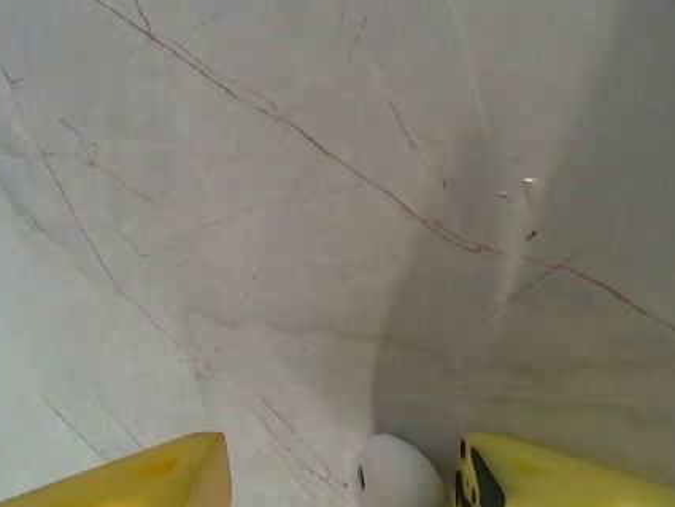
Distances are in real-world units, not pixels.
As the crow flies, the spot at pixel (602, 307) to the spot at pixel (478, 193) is 2.0 centimeters.
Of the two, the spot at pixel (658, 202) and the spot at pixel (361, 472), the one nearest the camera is the spot at pixel (658, 202).
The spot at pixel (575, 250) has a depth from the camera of 7.5 centimeters.
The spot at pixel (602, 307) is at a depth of 7.5 centimeters.
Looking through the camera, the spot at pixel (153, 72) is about 9.8 centimeters away.
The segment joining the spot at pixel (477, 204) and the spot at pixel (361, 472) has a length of 4.9 centimeters.
